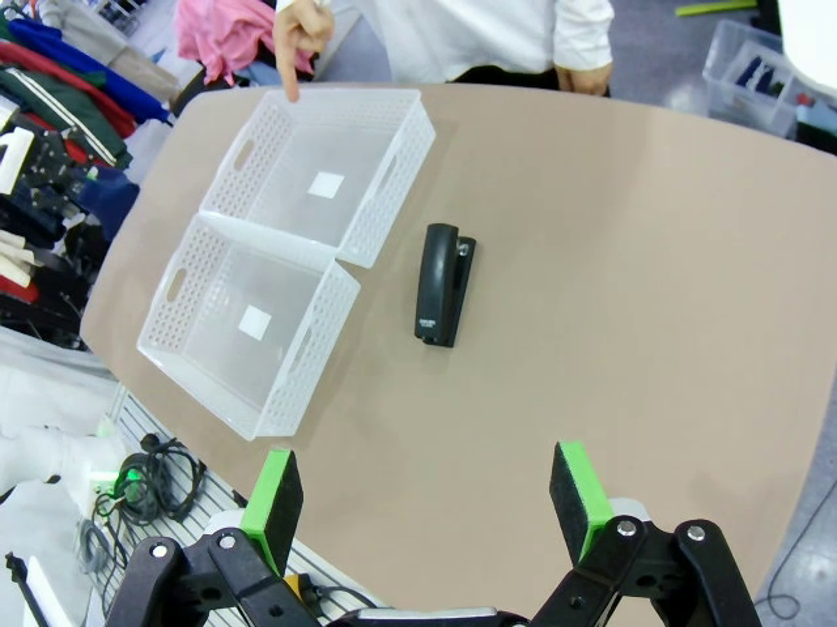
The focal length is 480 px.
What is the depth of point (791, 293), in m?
0.341
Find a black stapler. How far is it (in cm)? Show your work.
Location: (449, 254)
Edges: (430, 344), (453, 226)
Apparent size = √((453 − 430)² + (344 − 226)²) = 120 px
Actual size ≈ 11.6 cm
Depth = focal length × actual size / apparent size = 480 × 11.6 / 120 = 46.4 cm
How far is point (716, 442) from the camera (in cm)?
34.2
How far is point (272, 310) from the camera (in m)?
0.596
